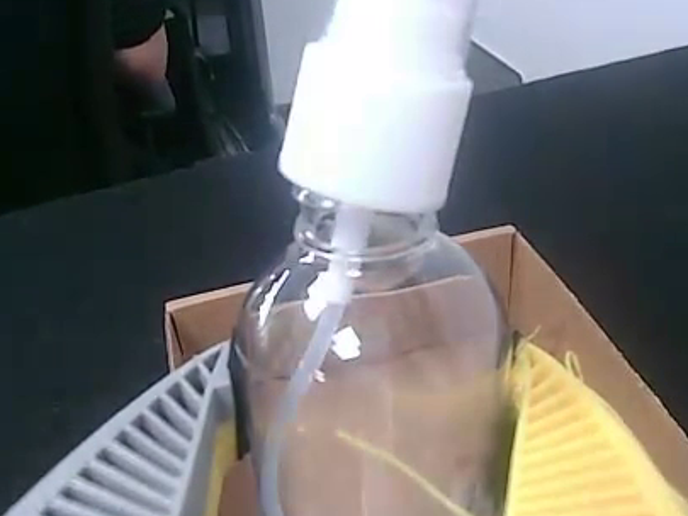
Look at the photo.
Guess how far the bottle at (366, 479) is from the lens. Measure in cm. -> 10.8 cm from the camera.
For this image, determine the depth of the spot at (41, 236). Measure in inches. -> 18.4 in, roughly.
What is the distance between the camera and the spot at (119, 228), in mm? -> Approximately 469 mm.
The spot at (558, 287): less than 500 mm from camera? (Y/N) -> Y
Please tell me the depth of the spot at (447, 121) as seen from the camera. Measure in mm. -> It's 99 mm away.
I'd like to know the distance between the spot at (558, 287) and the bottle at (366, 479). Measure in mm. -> ~217 mm
